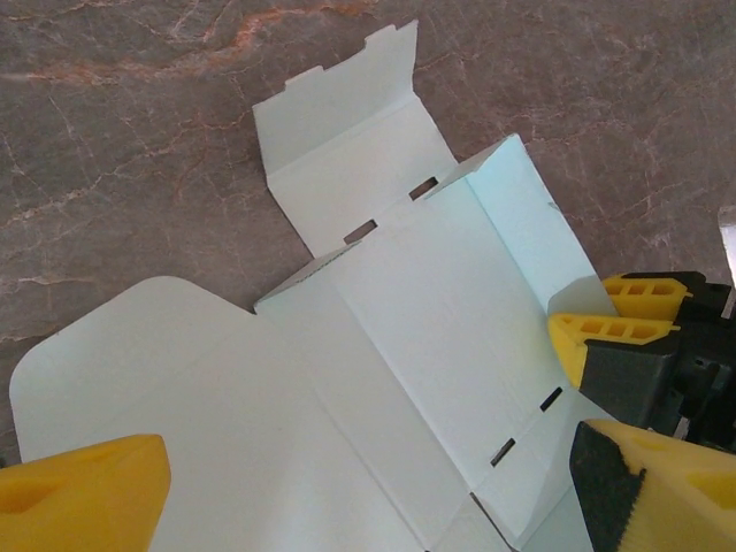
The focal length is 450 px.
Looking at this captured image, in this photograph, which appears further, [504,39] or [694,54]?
[694,54]

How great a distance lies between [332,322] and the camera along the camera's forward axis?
0.715 feet

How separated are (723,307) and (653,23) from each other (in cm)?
26.5

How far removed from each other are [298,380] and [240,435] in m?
0.034

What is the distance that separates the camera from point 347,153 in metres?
0.230

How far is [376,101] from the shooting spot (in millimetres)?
235

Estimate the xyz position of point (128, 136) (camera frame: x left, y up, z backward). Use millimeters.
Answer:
(98, 59, -188)

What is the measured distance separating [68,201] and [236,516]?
0.479 ft

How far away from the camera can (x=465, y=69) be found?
0.882ft

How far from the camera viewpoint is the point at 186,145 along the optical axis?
19.7cm

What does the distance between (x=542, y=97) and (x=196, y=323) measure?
0.255m

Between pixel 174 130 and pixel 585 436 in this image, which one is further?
pixel 174 130

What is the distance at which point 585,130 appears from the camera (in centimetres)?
30.9

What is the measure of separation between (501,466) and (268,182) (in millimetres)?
197

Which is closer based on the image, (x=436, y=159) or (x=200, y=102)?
(x=200, y=102)

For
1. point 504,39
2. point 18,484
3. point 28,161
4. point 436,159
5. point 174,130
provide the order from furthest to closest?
point 504,39 > point 436,159 > point 174,130 > point 28,161 > point 18,484

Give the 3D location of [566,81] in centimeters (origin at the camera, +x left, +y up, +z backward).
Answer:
(-13.9, 13.4, -30.6)

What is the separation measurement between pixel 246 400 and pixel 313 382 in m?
0.031

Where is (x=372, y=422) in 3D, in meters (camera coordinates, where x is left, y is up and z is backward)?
(-0.005, -0.071, -0.221)

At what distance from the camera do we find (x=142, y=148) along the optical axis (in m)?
0.190

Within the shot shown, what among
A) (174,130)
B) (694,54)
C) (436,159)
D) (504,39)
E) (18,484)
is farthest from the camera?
(694,54)

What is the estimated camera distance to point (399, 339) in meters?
0.232

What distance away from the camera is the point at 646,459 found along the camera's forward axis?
7.0cm
